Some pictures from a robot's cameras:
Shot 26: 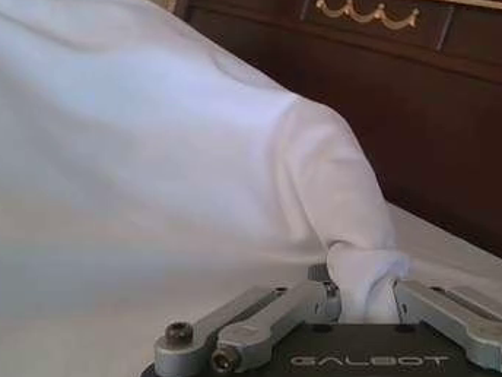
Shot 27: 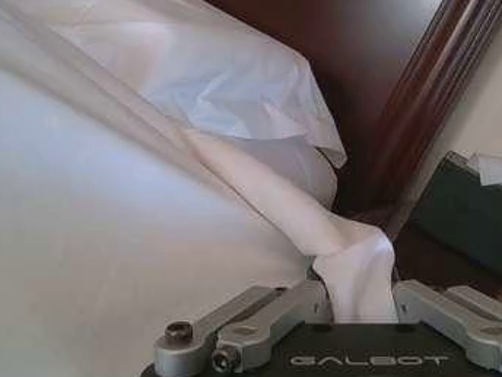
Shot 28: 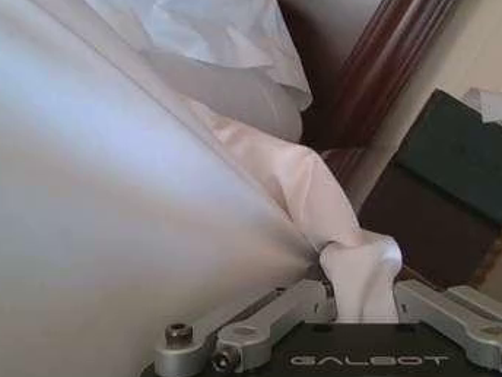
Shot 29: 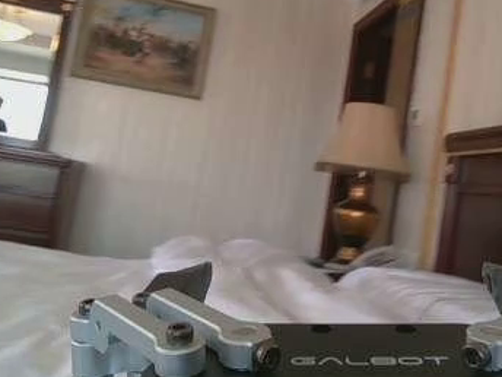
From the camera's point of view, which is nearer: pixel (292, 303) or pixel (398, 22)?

pixel (292, 303)

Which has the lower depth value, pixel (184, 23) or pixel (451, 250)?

pixel (451, 250)

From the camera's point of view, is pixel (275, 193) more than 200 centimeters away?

yep

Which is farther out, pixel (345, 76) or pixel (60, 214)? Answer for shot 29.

pixel (345, 76)

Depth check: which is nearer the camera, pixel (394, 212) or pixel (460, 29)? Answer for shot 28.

pixel (394, 212)

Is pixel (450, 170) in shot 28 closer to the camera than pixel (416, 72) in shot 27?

yep

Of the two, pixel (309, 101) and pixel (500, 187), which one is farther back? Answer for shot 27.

pixel (309, 101)

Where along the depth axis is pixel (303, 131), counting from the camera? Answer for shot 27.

about 78.1 centimeters

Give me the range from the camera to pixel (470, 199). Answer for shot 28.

about 52.7 centimeters

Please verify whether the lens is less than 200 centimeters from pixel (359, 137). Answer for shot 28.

yep

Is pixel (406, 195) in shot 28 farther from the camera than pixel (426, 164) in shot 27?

nope

